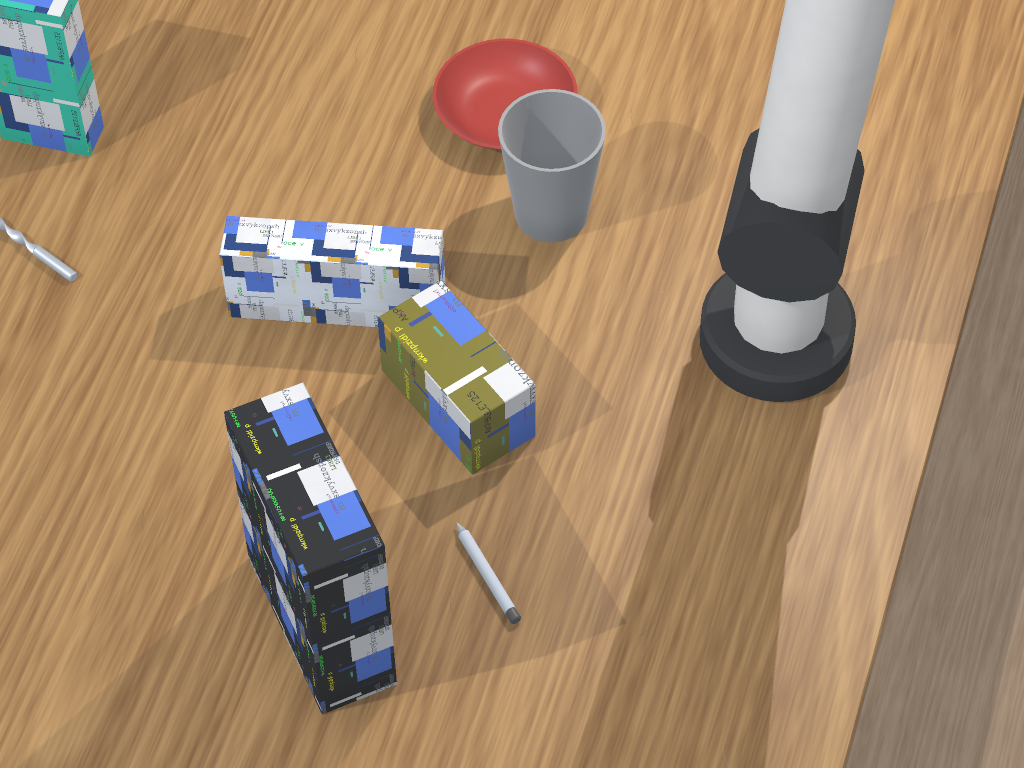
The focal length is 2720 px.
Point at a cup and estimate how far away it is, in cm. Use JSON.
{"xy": [551, 144], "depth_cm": 228.0}
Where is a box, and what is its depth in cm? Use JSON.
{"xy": [325, 269], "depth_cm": 217.8}
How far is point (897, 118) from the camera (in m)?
2.36
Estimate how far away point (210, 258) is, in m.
2.28
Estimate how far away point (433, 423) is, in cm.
217.0
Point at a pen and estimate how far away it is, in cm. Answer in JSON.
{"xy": [488, 575], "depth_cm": 209.1}
